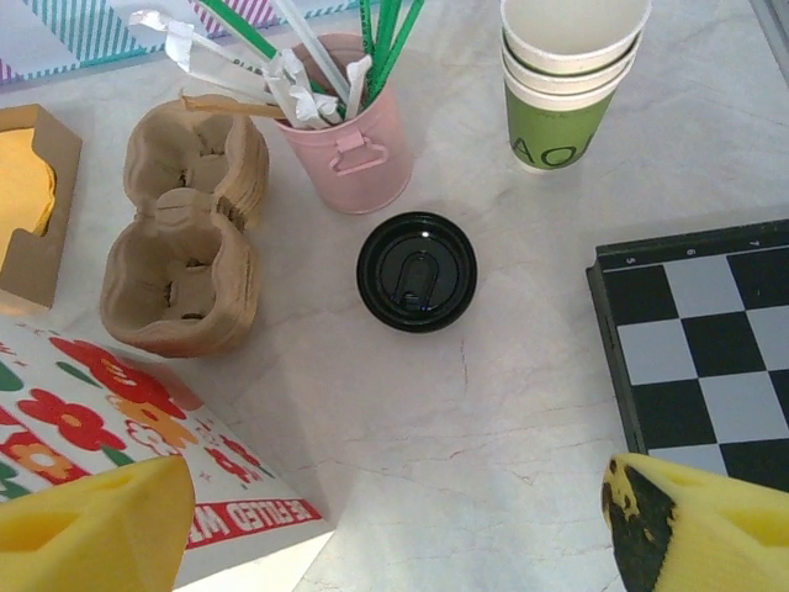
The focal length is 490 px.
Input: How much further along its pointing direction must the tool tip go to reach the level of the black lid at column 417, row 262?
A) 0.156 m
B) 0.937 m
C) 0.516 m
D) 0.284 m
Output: D)
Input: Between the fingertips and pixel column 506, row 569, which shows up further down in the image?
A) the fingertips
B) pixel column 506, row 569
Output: B)
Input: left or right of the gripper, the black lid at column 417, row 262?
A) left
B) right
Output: B)
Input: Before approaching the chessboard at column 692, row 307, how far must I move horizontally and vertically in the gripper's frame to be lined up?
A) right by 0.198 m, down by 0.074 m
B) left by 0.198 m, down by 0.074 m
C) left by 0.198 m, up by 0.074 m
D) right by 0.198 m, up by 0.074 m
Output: A)
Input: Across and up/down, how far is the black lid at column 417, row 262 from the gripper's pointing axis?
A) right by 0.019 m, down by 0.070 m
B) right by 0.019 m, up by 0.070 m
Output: A)
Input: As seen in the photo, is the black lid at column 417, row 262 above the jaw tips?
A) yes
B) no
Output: A)
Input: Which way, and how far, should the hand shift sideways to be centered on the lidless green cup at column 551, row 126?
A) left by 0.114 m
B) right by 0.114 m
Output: B)
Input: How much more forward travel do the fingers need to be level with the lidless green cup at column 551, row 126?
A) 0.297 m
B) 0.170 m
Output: A)
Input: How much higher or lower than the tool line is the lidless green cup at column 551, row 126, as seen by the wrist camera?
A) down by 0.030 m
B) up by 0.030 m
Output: B)
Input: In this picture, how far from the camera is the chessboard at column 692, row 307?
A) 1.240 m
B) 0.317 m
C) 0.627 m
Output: B)
